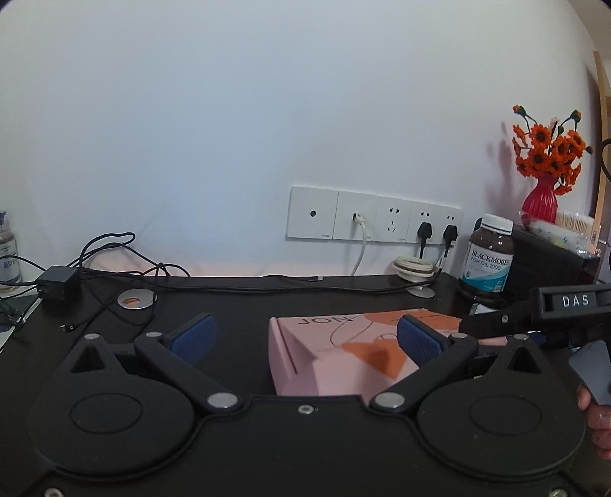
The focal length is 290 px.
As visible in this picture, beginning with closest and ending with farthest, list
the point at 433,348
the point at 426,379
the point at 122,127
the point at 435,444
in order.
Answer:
1. the point at 435,444
2. the point at 426,379
3. the point at 433,348
4. the point at 122,127

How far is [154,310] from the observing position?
1.078ft

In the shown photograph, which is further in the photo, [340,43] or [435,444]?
[340,43]

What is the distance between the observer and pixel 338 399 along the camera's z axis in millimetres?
61

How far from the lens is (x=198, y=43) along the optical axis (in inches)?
14.00

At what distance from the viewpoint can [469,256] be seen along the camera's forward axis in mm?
479

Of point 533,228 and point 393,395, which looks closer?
point 393,395

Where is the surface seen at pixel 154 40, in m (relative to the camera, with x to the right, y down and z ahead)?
(-0.250, -0.347, 0.329)

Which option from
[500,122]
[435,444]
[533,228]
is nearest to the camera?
[435,444]

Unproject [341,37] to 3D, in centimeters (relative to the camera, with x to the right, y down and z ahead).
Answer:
(6.6, -39.2, 41.9)

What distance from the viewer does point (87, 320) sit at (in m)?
0.27

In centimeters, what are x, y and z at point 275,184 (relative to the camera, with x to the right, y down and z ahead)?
(-5.1, -11.0, 46.9)

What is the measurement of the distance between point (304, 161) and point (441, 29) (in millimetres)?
485

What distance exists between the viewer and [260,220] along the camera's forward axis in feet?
1.57

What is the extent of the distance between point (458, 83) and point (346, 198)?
0.41 m

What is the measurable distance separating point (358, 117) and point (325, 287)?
31.0 cm

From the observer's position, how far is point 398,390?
0.06 meters

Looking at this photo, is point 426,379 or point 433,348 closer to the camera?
point 426,379

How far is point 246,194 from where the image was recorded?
0.46 m

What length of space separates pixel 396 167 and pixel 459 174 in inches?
7.48

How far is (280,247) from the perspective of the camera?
0.50 metres

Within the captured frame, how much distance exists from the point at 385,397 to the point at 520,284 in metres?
0.58

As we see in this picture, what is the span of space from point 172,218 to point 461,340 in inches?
17.61
